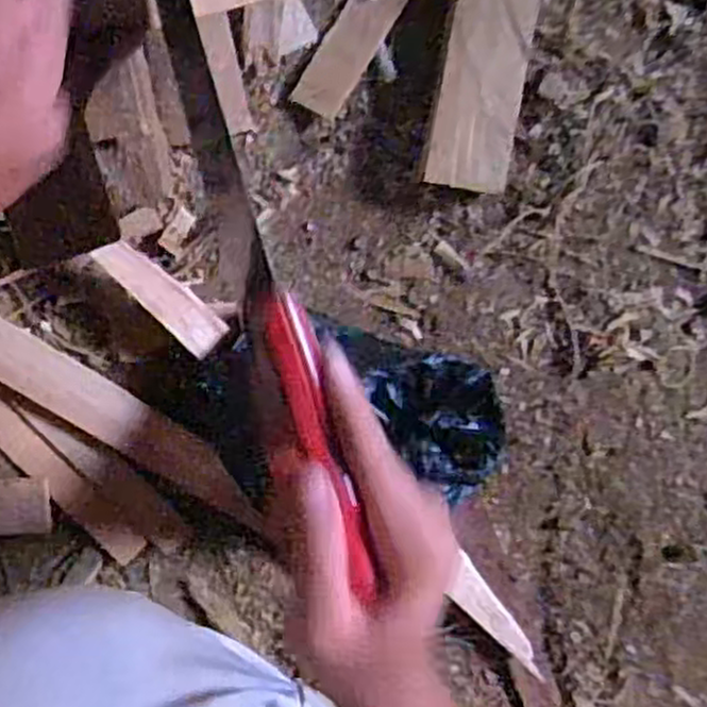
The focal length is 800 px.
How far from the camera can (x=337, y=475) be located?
33.3 centimetres

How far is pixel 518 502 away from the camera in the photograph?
56.2 cm

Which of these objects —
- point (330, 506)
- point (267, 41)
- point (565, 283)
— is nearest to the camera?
point (330, 506)

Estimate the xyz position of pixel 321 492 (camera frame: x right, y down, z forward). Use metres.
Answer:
(-0.014, 0.056, 0.326)

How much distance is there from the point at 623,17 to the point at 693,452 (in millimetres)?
281

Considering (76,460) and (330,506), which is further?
(76,460)

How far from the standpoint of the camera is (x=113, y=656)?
0.830 feet

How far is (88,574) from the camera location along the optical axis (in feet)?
1.776

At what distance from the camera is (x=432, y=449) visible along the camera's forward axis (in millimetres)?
525

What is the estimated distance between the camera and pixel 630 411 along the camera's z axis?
0.560 metres

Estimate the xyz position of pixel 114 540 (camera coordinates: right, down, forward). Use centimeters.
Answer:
(-16.5, 12.9, 53.6)

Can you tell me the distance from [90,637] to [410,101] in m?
0.374

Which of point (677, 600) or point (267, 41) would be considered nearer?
point (267, 41)

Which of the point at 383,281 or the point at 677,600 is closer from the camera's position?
the point at 383,281

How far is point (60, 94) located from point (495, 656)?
1.494ft

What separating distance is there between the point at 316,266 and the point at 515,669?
30.6 cm

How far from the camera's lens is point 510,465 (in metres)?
0.557

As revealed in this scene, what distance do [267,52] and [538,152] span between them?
18.0cm

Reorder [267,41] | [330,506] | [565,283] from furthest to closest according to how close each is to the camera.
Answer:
[565,283]
[267,41]
[330,506]

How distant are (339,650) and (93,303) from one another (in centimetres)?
27.3

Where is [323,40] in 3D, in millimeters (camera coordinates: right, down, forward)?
(-20, -193, 494)

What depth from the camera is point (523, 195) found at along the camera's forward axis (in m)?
0.524

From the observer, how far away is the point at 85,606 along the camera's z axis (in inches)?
10.68
